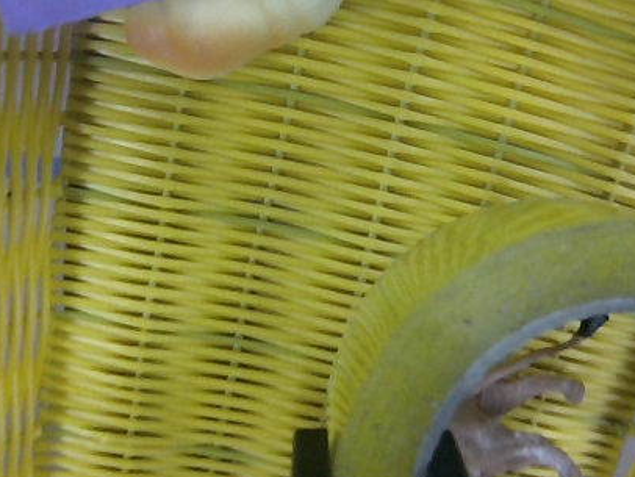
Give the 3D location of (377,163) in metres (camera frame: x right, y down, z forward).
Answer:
(0.019, -0.023, 0.225)

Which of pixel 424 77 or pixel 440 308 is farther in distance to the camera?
pixel 424 77

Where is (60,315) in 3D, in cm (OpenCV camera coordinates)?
(-8.5, 2.5, 24.1)

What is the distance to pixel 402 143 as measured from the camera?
0.727 feet

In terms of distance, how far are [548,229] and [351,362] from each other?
50 mm

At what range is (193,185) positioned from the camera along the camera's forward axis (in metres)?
0.226

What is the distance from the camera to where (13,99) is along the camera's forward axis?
0.200 m

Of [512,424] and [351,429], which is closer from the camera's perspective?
[351,429]

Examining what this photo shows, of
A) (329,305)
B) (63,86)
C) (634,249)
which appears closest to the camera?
(634,249)

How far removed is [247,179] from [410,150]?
0.169 feet

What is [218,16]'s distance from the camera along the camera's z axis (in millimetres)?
177

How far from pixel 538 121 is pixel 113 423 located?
173 mm

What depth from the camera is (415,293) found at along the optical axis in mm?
153

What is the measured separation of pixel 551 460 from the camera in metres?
0.241

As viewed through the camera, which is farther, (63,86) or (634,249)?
(63,86)

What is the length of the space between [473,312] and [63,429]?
17.1 cm

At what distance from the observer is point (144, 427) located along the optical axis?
10.04 inches

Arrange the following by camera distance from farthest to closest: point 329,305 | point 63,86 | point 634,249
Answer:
point 329,305 → point 63,86 → point 634,249

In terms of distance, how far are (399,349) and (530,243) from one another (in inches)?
1.38

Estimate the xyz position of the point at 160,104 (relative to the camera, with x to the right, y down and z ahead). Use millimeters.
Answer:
(-47, -41, 218)

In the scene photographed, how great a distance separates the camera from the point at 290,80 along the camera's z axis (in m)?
0.214

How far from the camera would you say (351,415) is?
14.9 centimetres

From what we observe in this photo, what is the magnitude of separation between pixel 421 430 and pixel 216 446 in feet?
0.443
